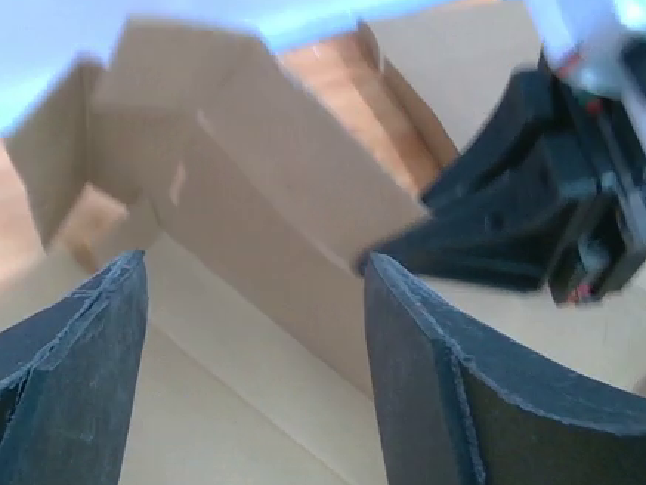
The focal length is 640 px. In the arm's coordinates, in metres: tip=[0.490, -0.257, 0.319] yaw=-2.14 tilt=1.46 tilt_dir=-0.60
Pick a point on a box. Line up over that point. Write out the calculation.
Box: at (185, 132)
Going straight down, the gripper lands at: (132, 474)
Offset right in the image ≈ -0.005 m, after correcting for the viewing angle (in raw pixels, the point is right of the landing spot)
Offset up in the image ≈ 0.134 m
Image right, in the arm's axes = (cos(yaw), sin(yaw)) = (cos(-2.14), sin(-2.14)) = (-0.539, -0.842)
Image up, in the arm's axes = (-sin(yaw), cos(yaw)) = (0.842, -0.539)
Move = offset right × image right + offset up × image up = -0.005 × (-0.539, -0.842) + 0.134 × (0.842, -0.539) = (0.116, -0.068) m
New position = tip + move = (0.490, -0.257) + (0.116, -0.068) = (0.606, -0.325) m
Distance to move = √(0.116² + (-0.068)²) = 0.134 m
Lined up to begin with (within 0.02 m)? 0.134 ≥ 0.02, so no
